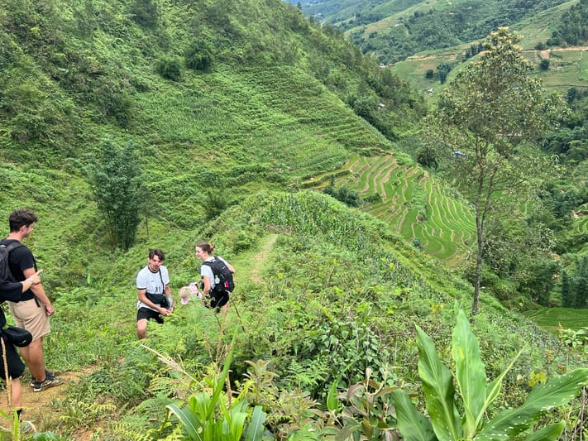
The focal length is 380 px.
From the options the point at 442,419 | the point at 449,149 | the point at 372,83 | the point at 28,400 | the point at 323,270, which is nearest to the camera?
the point at 442,419

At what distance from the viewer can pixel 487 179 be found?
11.2 m

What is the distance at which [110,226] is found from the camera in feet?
53.9

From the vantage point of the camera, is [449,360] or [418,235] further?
[418,235]

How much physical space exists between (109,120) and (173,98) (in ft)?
22.0

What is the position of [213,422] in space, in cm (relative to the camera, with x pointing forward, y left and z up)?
(163, 34, -85)

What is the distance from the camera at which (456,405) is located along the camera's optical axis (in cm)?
199

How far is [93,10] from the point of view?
107 ft

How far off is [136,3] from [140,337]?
131 feet

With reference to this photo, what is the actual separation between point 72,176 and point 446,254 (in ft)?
81.6

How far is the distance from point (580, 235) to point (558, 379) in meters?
48.0

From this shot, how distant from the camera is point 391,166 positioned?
35.6 m

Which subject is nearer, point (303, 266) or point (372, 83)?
point (303, 266)

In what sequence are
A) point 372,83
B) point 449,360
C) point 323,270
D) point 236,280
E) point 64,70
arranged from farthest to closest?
point 372,83 > point 64,70 > point 236,280 > point 323,270 > point 449,360

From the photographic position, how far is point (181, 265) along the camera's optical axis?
1008 centimetres

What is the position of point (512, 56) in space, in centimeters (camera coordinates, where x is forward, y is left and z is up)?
(970, -569, 426)

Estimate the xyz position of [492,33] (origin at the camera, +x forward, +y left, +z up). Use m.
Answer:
(9.62, -5.12, 4.81)

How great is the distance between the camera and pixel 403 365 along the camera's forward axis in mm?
2980

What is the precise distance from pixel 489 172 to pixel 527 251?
270cm

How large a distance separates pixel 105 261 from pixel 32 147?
9911 millimetres

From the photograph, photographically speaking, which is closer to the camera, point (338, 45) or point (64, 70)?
point (64, 70)

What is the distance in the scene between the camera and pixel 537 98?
9.81 metres

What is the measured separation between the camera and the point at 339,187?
29.6m
